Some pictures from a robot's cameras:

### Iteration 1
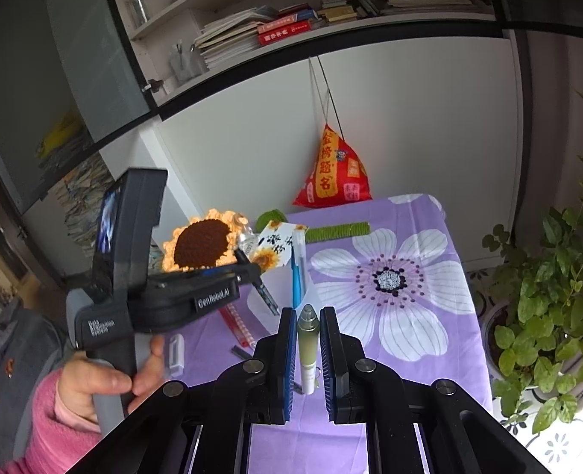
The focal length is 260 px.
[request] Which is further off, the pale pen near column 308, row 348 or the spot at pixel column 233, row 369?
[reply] The pale pen near column 308, row 348
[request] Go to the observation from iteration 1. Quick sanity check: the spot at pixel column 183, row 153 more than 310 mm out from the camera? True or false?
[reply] True
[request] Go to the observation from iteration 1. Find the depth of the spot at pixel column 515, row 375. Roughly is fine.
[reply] 329 mm

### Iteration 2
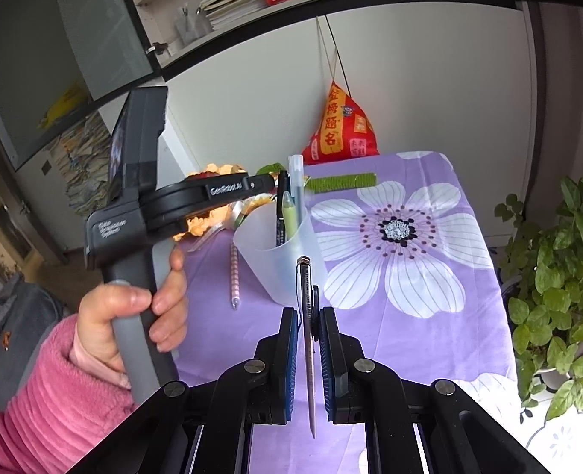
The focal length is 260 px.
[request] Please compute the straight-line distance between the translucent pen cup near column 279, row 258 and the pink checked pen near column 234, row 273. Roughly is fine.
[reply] 143 mm
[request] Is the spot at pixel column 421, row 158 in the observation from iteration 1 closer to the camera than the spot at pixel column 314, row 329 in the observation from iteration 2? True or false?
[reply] False

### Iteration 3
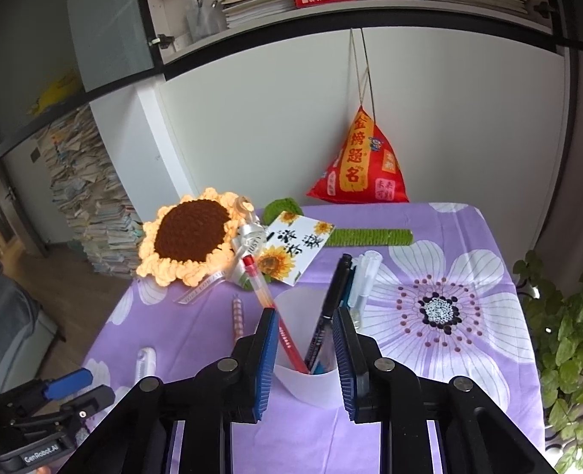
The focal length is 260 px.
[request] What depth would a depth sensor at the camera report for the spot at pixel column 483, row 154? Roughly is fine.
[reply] 481 mm
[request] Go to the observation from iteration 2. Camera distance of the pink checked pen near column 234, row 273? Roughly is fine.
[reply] 352 mm
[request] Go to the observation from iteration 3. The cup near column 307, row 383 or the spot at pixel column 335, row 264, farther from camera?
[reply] The spot at pixel column 335, row 264

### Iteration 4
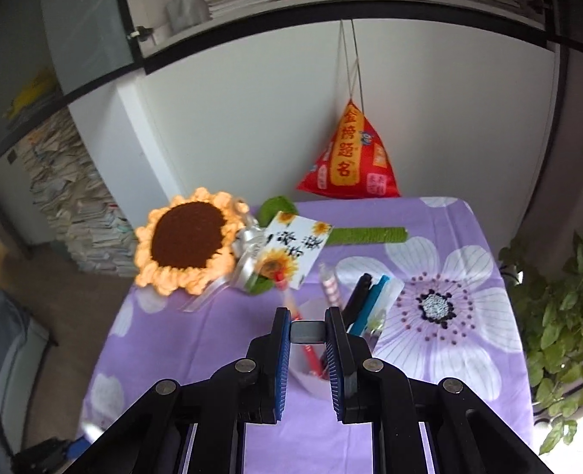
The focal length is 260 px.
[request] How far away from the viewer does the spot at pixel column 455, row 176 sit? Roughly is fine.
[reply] 577 mm
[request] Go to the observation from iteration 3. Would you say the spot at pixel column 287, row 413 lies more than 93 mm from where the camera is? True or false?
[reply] True
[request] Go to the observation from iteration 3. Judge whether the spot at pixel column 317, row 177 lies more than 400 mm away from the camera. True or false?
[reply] True
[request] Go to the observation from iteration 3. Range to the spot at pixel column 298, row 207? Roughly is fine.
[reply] 438 mm
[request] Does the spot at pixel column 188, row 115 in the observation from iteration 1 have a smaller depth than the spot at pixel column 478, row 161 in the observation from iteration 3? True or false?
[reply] False
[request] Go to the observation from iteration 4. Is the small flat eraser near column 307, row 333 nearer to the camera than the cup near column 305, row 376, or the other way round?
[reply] The small flat eraser
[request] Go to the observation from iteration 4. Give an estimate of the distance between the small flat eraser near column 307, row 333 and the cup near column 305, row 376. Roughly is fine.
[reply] 85 mm
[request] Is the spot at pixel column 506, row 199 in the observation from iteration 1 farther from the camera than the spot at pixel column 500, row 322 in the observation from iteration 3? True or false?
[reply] True
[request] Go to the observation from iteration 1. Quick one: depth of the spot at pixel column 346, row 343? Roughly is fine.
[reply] 91 mm
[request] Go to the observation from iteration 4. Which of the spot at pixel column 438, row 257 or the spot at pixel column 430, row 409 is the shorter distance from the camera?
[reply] The spot at pixel column 430, row 409
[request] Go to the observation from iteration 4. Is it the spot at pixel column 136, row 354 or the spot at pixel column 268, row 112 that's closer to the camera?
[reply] The spot at pixel column 136, row 354
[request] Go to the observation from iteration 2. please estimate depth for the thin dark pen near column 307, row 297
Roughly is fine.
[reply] 119 mm
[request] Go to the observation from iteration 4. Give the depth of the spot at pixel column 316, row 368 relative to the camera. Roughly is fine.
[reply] 174 mm
